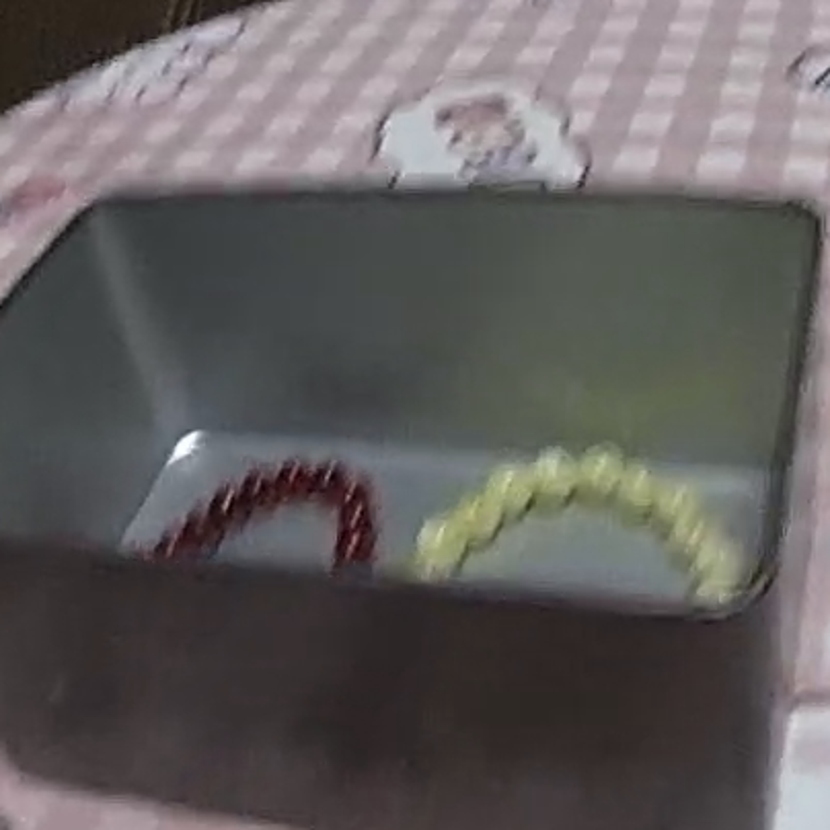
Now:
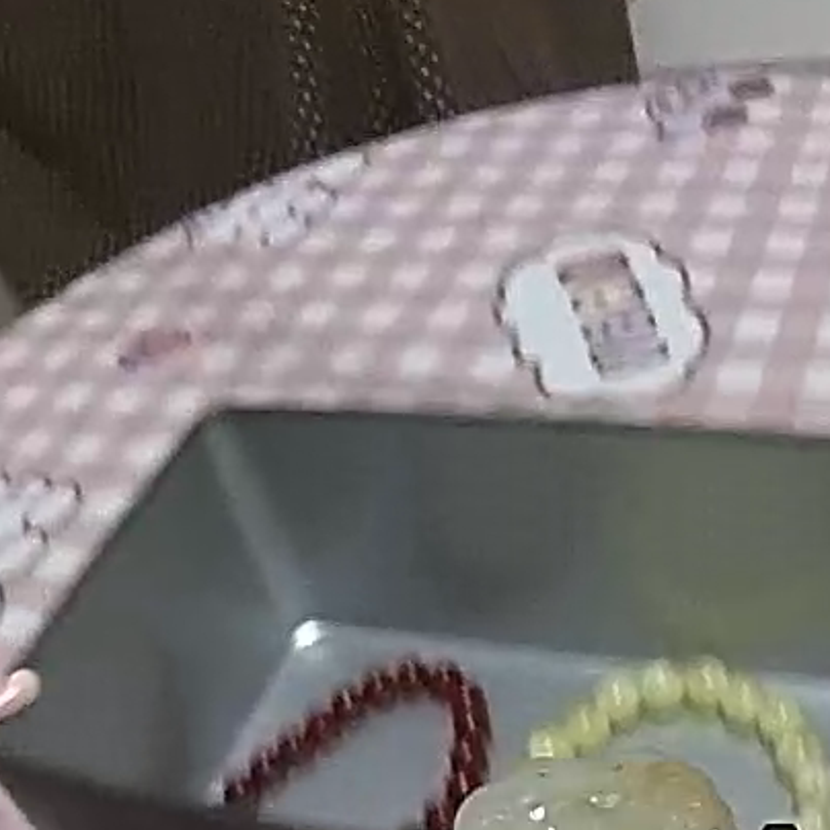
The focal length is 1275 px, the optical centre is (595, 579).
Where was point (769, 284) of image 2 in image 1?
[648, 122]
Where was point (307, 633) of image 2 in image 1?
[185, 444]
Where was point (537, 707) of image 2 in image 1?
[425, 501]
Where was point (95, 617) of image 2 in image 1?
out of view
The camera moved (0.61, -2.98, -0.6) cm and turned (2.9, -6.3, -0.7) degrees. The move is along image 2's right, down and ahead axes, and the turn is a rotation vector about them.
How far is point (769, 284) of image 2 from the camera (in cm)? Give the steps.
Same point in image 1: (648, 122)
Lens distortion: too large to triangulate
Depth by eye ~ 38.1 cm
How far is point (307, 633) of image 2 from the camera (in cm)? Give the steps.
Same point in image 1: (185, 444)
Lens distortion: too large to triangulate
Depth by eye ~ 29.6 cm
